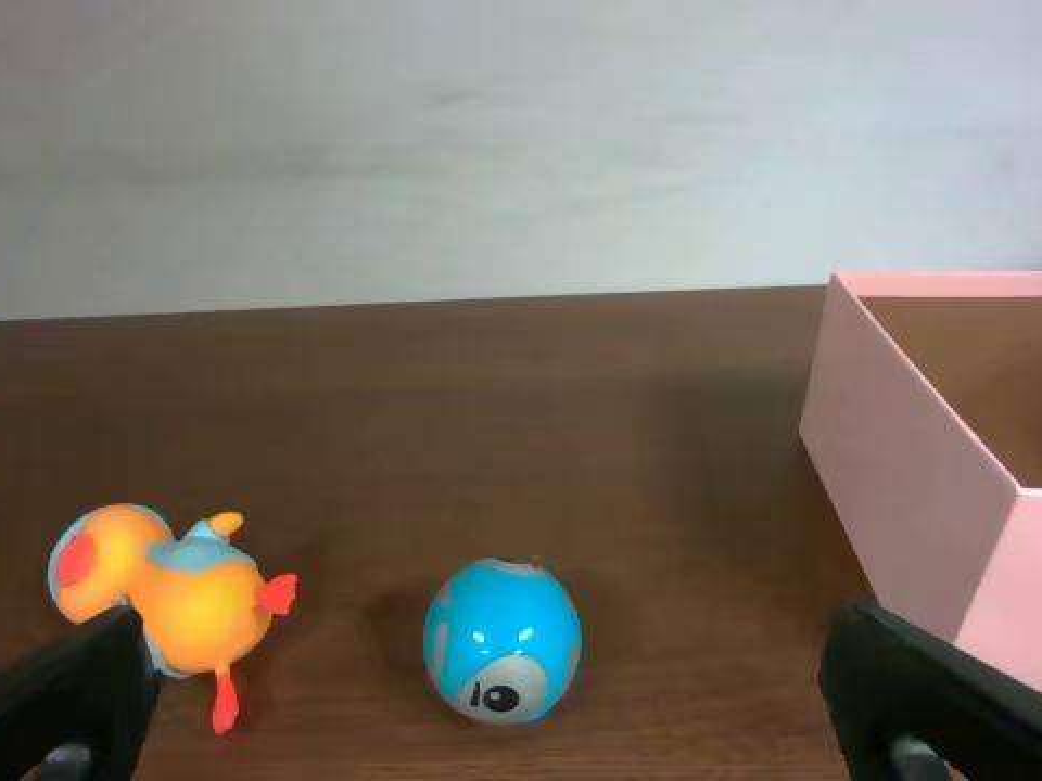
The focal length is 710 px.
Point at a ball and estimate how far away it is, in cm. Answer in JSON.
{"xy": [504, 617], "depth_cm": 24.4}
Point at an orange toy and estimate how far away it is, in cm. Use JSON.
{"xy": [192, 584], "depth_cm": 27.3}
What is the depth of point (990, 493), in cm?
22.9
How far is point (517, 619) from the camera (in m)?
0.244
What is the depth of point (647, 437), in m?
0.432
